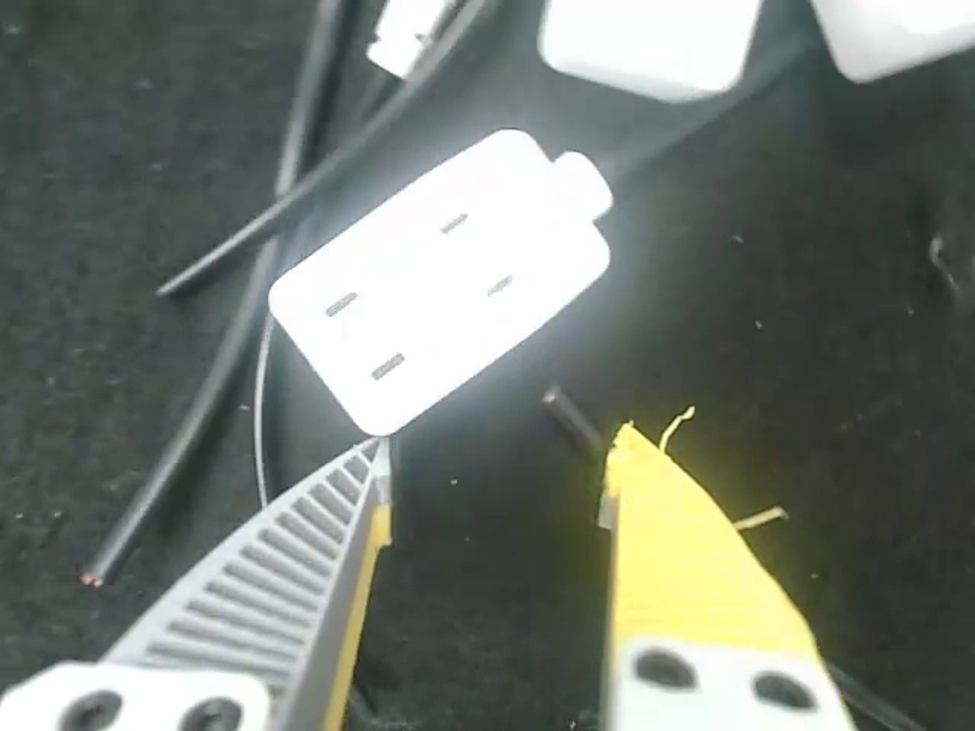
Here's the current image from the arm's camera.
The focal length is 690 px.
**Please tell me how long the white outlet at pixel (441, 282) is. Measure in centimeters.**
6 centimeters

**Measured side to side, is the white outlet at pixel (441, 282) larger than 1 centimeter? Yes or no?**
yes

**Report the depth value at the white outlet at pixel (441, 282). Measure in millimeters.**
111 millimeters

